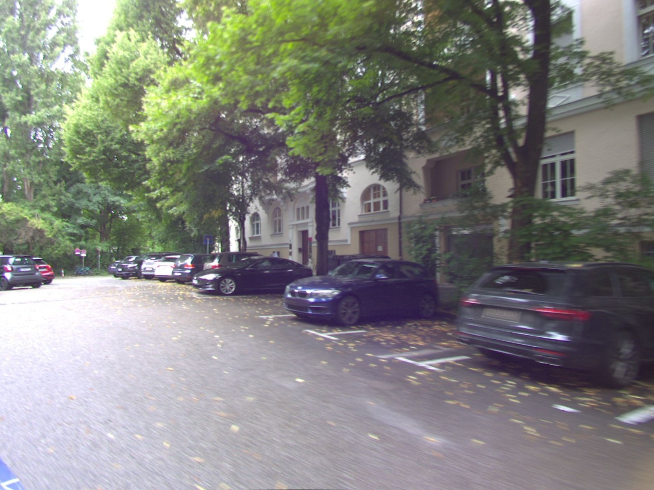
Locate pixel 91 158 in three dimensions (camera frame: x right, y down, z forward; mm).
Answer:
(-12381, -4444, 20661)

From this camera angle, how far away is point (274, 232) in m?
33.8

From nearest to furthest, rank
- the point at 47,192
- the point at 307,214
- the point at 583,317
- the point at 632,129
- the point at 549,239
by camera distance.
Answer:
the point at 583,317
the point at 549,239
the point at 632,129
the point at 307,214
the point at 47,192

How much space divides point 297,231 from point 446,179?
12.6 metres

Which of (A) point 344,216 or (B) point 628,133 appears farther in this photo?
(A) point 344,216

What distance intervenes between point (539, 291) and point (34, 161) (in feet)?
142

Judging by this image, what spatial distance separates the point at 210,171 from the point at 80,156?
13.8 metres

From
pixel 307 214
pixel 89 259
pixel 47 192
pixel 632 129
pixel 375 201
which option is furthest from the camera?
pixel 89 259

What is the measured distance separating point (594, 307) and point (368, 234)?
19.3 meters

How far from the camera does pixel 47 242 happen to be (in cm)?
3649

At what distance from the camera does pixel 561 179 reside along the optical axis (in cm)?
1538

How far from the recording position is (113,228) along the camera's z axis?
5450 cm

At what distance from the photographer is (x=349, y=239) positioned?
24.9m

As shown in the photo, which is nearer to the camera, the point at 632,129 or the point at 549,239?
the point at 549,239

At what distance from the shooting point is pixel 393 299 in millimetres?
9265

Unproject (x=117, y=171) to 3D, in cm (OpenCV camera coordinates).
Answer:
(-1367, -470, 2579)

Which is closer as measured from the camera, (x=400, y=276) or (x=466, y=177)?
(x=400, y=276)

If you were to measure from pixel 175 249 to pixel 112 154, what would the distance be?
32.8 ft

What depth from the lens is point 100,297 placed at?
13.0 meters

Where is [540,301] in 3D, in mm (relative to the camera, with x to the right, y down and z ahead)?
(2367, 616, 4712)

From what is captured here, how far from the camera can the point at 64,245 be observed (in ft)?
122

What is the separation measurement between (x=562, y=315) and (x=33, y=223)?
4152 centimetres

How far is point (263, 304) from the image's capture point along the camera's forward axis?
1227 centimetres
